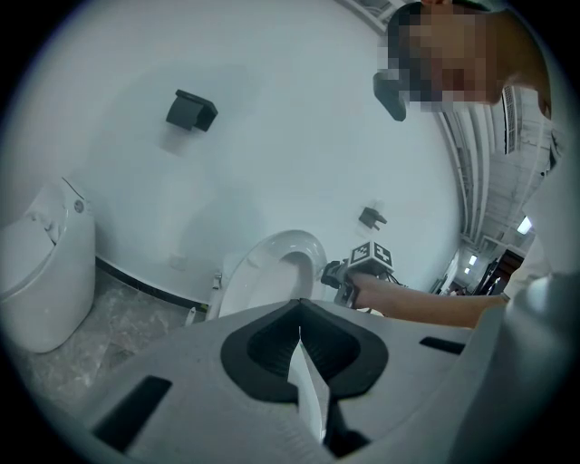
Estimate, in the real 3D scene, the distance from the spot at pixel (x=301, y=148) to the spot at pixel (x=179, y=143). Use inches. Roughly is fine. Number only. 22
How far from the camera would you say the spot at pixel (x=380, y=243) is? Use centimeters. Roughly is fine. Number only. 103
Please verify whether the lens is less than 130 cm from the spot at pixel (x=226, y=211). yes
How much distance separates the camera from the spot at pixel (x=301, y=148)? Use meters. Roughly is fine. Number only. 0.60
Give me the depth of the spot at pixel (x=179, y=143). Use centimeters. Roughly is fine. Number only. 43
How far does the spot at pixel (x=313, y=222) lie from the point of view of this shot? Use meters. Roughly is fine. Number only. 0.76
